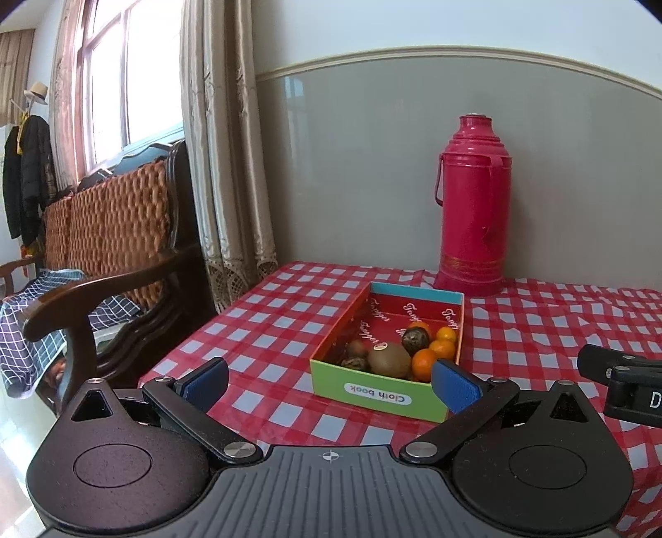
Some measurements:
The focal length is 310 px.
The z-distance from the camera to the colourful open cardboard box at column 373, row 392 is 33.1 cm.
The z-distance from the camera to the table at column 265, row 331 is 52.5 cm.
The z-distance from the camera to the dark wooden chair at column 103, row 290 is 57.1 cm.
The z-distance from the camera to the tall red thermos at column 471, row 207 is 52.5 cm.
The z-distance from the camera to pixel column 562, row 299 is 53.5 cm.
The z-distance from the camera to the brown kiwi at column 388, row 358 is 37.6 cm.
